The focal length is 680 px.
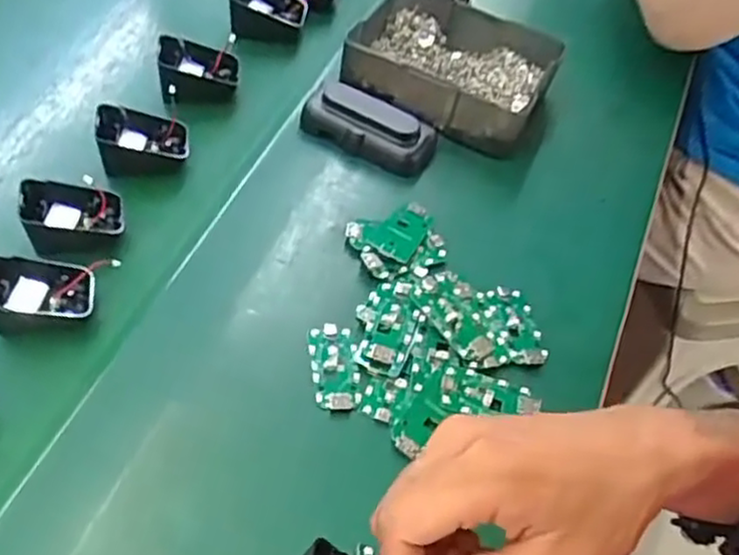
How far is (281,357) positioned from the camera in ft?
1.453

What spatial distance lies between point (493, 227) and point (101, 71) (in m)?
0.372

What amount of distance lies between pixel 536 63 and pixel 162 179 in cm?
33.8

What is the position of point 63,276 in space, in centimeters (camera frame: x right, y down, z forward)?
(-20.5, 0.0, 44.1)

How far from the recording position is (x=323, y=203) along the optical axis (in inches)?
21.13

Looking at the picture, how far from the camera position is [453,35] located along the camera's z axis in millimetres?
669

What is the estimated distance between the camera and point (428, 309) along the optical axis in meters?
0.469

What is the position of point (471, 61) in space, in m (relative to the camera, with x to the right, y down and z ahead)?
(0.084, -0.181, 0.658)

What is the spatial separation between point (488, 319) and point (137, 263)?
25.3cm

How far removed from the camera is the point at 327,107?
0.577m

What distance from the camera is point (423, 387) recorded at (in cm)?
44.2

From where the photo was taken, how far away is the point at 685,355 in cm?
90.1

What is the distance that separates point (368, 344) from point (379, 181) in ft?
0.537

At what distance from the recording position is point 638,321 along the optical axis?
2.993ft

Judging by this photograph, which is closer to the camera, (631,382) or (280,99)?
(280,99)

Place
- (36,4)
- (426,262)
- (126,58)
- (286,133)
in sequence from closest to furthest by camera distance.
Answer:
(426,262)
(286,133)
(126,58)
(36,4)

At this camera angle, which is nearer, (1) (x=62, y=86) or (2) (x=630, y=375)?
(1) (x=62, y=86)

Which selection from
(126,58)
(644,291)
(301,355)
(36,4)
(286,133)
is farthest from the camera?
(644,291)

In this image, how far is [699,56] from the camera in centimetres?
68.9

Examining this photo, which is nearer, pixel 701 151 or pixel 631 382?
pixel 701 151

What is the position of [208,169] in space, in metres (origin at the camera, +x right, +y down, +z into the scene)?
(-0.133, -0.084, 0.564)

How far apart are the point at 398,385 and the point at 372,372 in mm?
18

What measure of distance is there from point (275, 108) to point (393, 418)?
34.8 centimetres
